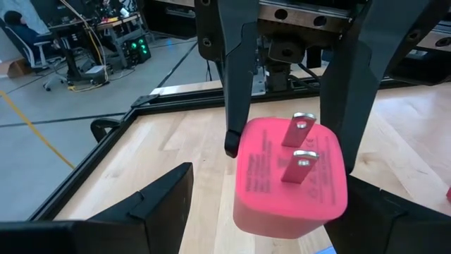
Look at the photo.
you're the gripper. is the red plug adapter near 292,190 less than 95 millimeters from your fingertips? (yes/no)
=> Yes.
